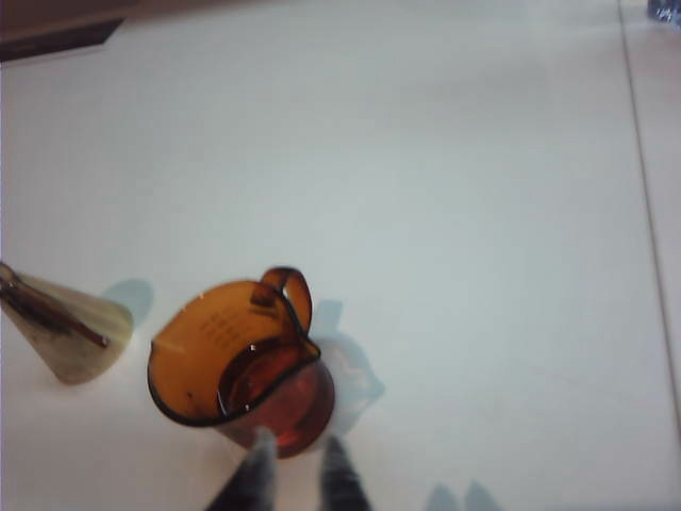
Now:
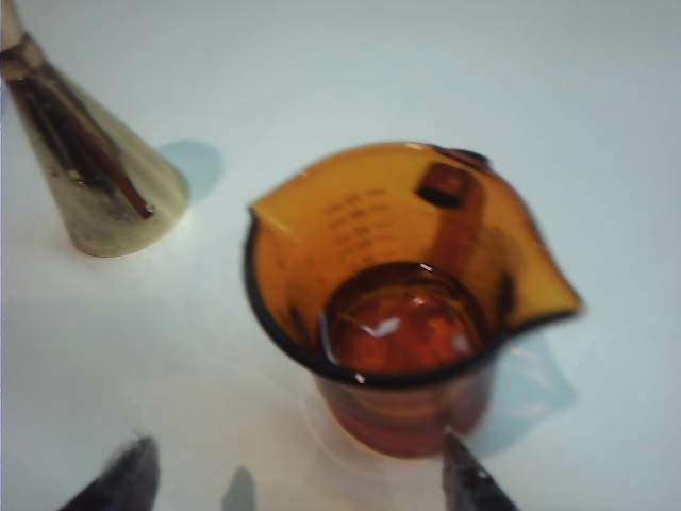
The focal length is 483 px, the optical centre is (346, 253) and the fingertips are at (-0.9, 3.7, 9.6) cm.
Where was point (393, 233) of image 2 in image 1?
[250, 325]
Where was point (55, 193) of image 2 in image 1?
[39, 351]
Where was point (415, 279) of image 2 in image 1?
[278, 345]
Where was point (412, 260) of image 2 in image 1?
[271, 335]
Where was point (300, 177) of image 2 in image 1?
[181, 313]
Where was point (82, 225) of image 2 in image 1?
[61, 366]
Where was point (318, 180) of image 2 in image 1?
[191, 312]
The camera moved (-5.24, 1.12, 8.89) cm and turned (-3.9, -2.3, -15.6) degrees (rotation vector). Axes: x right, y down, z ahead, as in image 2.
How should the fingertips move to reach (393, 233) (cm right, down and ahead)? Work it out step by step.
Same point in image 1: (250, 325)
Lens distortion: small
Without the rotation = (250, 325) rotated by (3.9, 2.3, 15.6) degrees = (259, 266)
Disparity in x = 259 - 393 = -134 px
Pixels from centre = 259 - 346 = -87 px
Depth = (focal length × move right - pixels from centre × move ahead) / disparity = (483 × (-5.24) - (-87) × 8.89) / (-134) = (-2530.92 - (-773.43)) / (-134) = -1757.49 / (-134) = 13.1 cm
Right of the camera = (x - centre x) × depth / focal length = (393 - 346) × 13.1 / 483 = 1.3 cm
Down from the camera = (y - centre y) × depth / focal length = (233 - 253) × 13.1 / 483 = -0.5 cm
Offset = (right, down, depth) - fingertips = (1.3, -0.5, 13.1) - (-0.9, 3.7, 9.6) = (2.2, -4.2, 3.5) cm
If I closed now, would that point be between the fingertips? no
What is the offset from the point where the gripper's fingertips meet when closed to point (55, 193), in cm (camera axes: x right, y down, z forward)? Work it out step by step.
Same point in image 1: (39, 351)
Lens distortion: small
Without the rotation = (39, 351) rotated by (3.9, 2.3, 15.6) degrees = (57, 235)
Disparity in y = 235 - 193 = 42 px
Pixels from centre = 235 - 253 = -18 px
Depth = (focal length × move down - pixels from centre × move ahead) / disparity = (483 × 1.12 - (-18) × 8.89) / 42 = (540.96 - (-160.02)) / 42 = 700.98 / 42 = 16.7 cm
Right of the camera = (x - centre x) × depth / focal length = (55 - 346) × 16.7 / 483 = -10.1 cm
Down from the camera = (y - centre y) × depth / focal length = (193 - 253) × 16.7 / 483 = -2.1 cm
Offset = (right, down, depth) - fingertips = (-10.1, -2.1, 16.7) - (-0.9, 3.7, 9.6) = (-9.2, -5.8, 7.1) cm
If I closed now, would that point be between the fingertips? no
